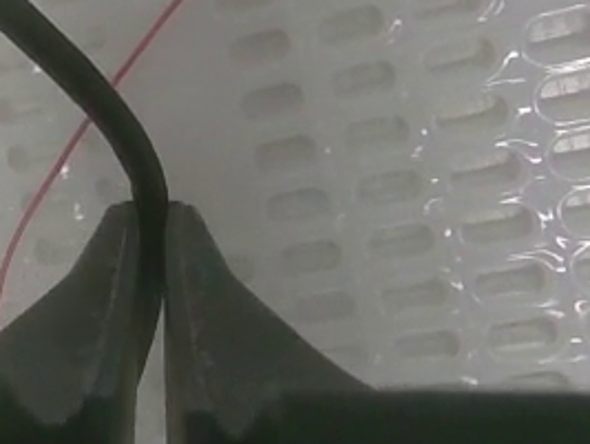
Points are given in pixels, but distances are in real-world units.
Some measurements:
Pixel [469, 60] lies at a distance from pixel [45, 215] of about 8.3 centimetres.
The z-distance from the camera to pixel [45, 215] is 16.3 centimetres.
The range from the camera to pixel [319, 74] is 14.9 centimetres.
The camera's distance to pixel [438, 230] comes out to 15.4 centimetres.
